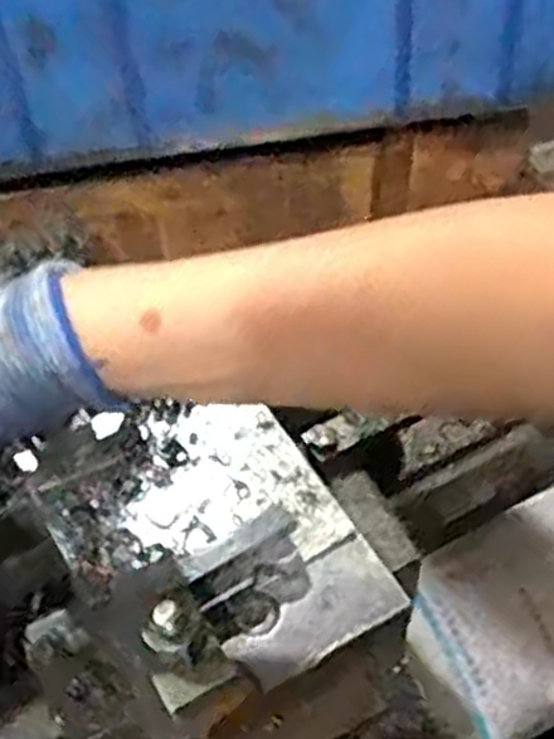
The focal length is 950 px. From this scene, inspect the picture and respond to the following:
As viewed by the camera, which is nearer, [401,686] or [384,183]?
[401,686]

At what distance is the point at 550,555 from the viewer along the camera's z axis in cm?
56.4

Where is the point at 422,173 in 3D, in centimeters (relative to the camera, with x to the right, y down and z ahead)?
(9.7, -12.9, 64.0)

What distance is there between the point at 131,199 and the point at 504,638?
356 mm

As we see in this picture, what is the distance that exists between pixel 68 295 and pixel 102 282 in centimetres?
1.1

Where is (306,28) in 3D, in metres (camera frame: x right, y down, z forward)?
(0.017, -0.190, 0.549)

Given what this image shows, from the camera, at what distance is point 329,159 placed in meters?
0.629

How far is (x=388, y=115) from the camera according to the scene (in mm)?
591

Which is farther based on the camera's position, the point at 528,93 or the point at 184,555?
the point at 528,93

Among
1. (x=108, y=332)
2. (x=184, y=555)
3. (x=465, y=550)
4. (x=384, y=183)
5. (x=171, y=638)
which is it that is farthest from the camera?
(x=384, y=183)

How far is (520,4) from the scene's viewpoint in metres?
0.566

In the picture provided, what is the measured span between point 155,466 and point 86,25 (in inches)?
10.10

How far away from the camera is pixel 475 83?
58.9 cm

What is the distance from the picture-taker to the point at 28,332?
276 mm

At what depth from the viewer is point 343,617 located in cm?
37.4

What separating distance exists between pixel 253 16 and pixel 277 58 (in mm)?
29

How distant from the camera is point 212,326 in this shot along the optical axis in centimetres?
27.5

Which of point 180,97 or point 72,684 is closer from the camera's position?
point 72,684

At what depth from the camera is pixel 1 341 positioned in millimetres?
278

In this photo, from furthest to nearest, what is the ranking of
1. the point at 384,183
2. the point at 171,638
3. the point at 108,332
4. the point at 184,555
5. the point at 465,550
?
the point at 384,183 → the point at 465,550 → the point at 184,555 → the point at 171,638 → the point at 108,332

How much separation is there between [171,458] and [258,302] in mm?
169

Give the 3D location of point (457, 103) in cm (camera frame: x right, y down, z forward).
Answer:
(11.1, -16.1, 59.5)

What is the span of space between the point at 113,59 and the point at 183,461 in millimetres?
250
